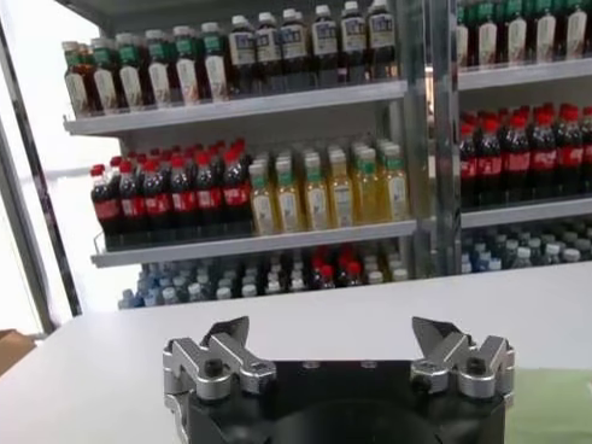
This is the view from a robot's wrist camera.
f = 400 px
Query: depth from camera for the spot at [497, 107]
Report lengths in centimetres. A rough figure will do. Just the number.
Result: 132
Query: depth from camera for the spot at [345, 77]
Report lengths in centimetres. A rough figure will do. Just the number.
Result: 103
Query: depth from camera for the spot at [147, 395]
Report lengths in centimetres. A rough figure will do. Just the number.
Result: 38
